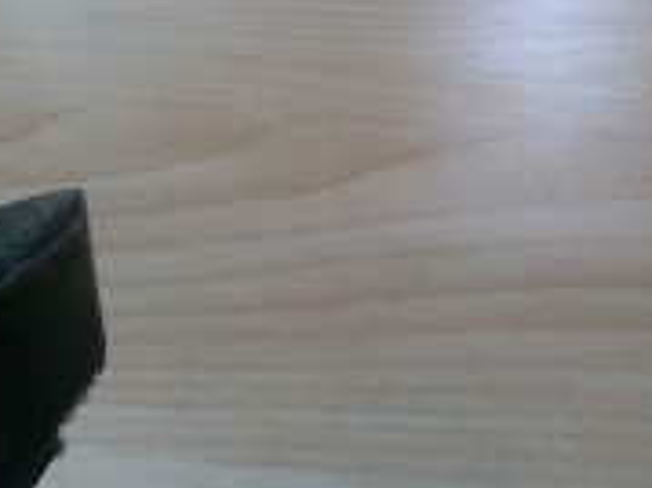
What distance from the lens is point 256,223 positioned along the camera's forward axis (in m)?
0.17

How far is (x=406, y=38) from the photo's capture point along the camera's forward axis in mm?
213

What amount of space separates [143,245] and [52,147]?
43 millimetres

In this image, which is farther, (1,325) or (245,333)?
(245,333)

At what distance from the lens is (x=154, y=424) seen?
0.483 ft

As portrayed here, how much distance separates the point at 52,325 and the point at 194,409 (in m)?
0.07

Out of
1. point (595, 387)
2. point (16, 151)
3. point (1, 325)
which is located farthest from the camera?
point (16, 151)

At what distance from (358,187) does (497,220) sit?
32 millimetres

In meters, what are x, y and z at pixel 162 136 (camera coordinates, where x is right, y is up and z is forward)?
(-0.039, 0.026, 0.196)

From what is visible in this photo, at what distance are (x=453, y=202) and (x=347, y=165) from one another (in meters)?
0.03

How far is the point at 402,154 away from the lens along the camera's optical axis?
18.4cm

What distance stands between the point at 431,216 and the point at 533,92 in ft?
0.16

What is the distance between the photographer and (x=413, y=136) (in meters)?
0.19

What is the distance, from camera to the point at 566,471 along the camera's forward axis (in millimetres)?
132

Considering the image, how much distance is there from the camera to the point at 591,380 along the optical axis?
143 mm

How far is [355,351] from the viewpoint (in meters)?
0.15

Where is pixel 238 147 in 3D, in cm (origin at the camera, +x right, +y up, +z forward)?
(-2.0, 2.3, 19.1)

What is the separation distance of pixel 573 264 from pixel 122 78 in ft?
0.41

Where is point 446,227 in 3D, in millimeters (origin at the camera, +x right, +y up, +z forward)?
(26, 4, 169)

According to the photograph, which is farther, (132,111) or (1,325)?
(132,111)

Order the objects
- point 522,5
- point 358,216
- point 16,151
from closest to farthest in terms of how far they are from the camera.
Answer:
point 358,216 < point 16,151 < point 522,5

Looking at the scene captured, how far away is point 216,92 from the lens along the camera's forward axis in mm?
205
